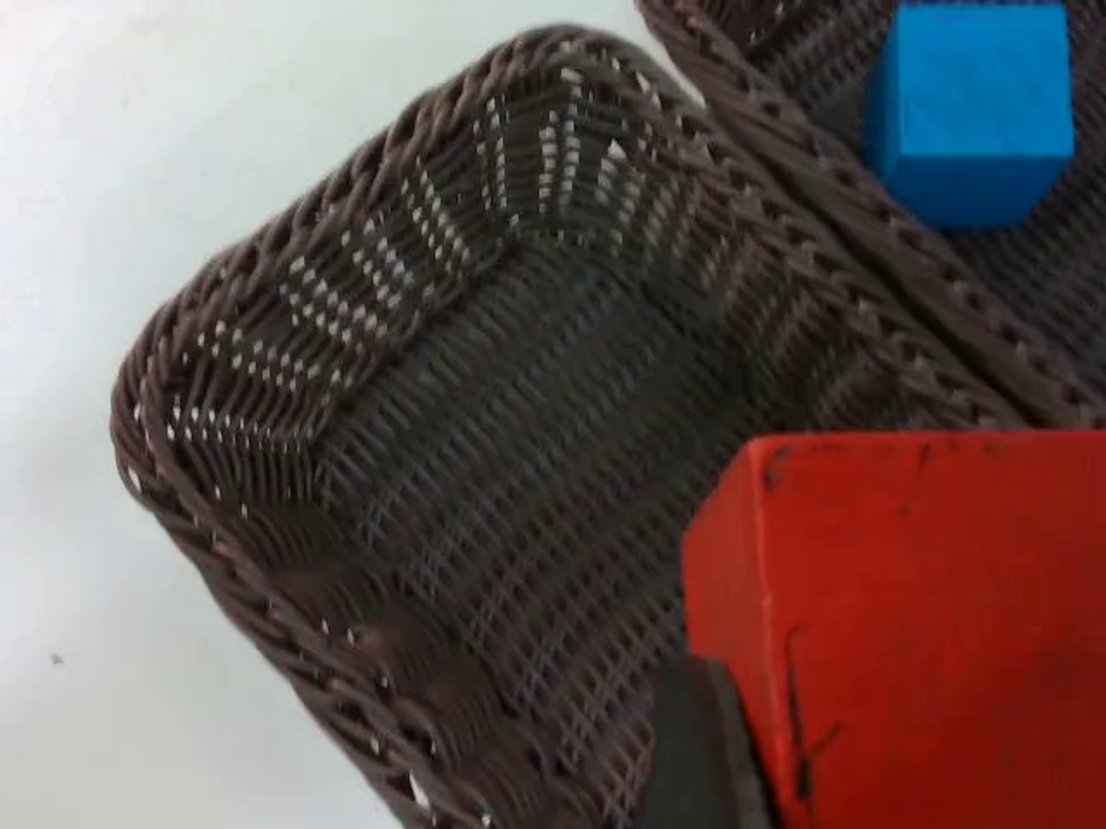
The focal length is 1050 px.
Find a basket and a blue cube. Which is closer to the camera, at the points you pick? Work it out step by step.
Basket: pixel (427, 423), depth: about 34.1 cm
Blue cube: pixel (970, 130), depth: about 30.8 cm
Comparison: 30.8 < 34.1
Answer: blue cube
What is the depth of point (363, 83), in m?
0.39
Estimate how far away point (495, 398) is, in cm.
34.4
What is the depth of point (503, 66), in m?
0.32
